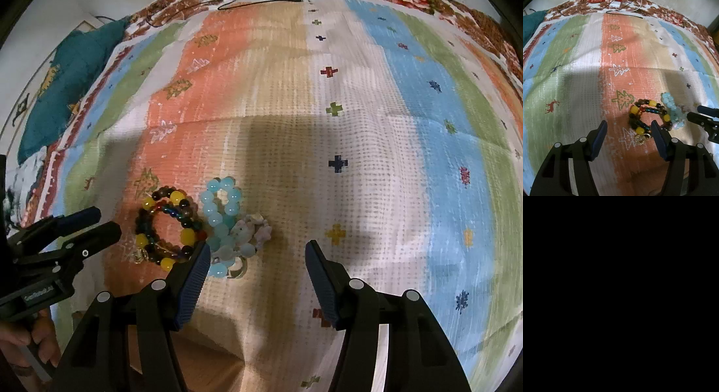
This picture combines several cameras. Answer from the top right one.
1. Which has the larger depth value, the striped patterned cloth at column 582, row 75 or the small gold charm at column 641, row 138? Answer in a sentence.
Of the striped patterned cloth at column 582, row 75 and the small gold charm at column 641, row 138, the more distant from the viewpoint is the striped patterned cloth.
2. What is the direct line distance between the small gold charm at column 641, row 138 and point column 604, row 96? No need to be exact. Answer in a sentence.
The distance from the small gold charm at column 641, row 138 to point column 604, row 96 is 0.10 m.
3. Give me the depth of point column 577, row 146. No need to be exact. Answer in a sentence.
Relative to the camera, point column 577, row 146 sits at a depth of 0.07 m.
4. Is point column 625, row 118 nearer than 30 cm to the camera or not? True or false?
True.
